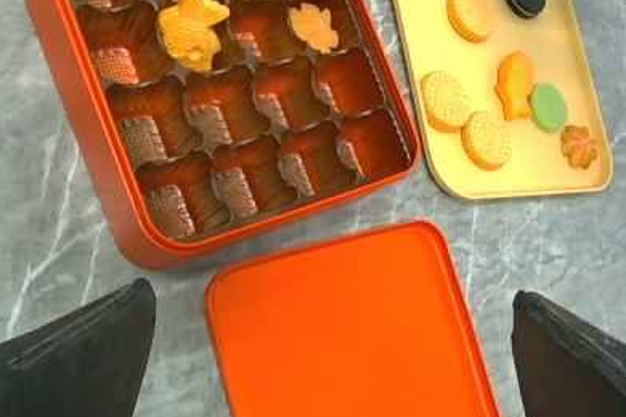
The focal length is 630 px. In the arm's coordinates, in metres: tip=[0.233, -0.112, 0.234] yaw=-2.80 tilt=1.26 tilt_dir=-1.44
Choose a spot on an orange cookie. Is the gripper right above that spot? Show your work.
Orange cookie: at (471, 13)
Spot straight below the gripper: (118, 370)
Offset right in the image ≈ 0.244 m
Offset up in the image ≈ 0.306 m
Image right, in the arm's axes = (cos(yaw), sin(yaw)) = (cos(-2.80), sin(-2.80)) = (-0.942, -0.335)
Image up, in the arm's axes = (-sin(yaw), cos(yaw)) = (0.335, -0.942)
Move = offset right × image right + offset up × image up = 0.244 × (-0.942, -0.335) + 0.306 × (0.335, -0.942) = (-0.127, -0.370) m
Goal = tip + move = (0.233, -0.112) + (-0.127, -0.370) = (0.106, -0.482) m
Length of the move = √((-0.127)² + (-0.370)²) = 0.391 m
Lined up (within 0.02 m)? 0.391 ≥ 0.02, so no
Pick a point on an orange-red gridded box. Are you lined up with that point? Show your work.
Orange-red gridded box: at (142, 242)
Spot straight below the gripper: (118, 370)
Offset right in the image ≈ -0.004 m
Offset up in the image ≈ 0.059 m
Image right, in the arm's axes = (cos(yaw), sin(yaw)) = (cos(-2.80), sin(-2.80)) = (-0.942, -0.335)
Image up, in the arm's axes = (-sin(yaw), cos(yaw)) = (0.335, -0.942)
Move = offset right × image right + offset up × image up = -0.004 × (-0.942, -0.335) + 0.059 × (0.335, -0.942) = (0.024, -0.054) m
Goal = tip + move = (0.233, -0.112) + (0.024, -0.054) = (0.257, -0.166) m
Length of the move = √(0.024² + (-0.054)²) = 0.059 m
Lined up (within 0.02 m)? 0.059 ≥ 0.02, so no
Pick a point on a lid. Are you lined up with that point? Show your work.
Lid: at (363, 406)
Spot straight below the gripper: (118, 370)
Offset right in the image ≈ 0.153 m
Offset up in the image ≈ -0.014 m
Image right, in the arm's axes = (cos(yaw), sin(yaw)) = (cos(-2.80), sin(-2.80)) = (-0.942, -0.335)
Image up, in the arm's axes = (-sin(yaw), cos(yaw)) = (0.335, -0.942)
Move = offset right × image right + offset up × image up = 0.153 × (-0.942, -0.335) + (-0.014) × (0.335, -0.942) = (-0.149, -0.038) m
Goal = tip + move = (0.233, -0.112) + (-0.149, -0.038) = (0.084, -0.150) m
Length of the move = √((-0.149)² + (-0.038)²) = 0.154 m
Lined up (within 0.02 m)? 0.154 ≥ 0.02, so no
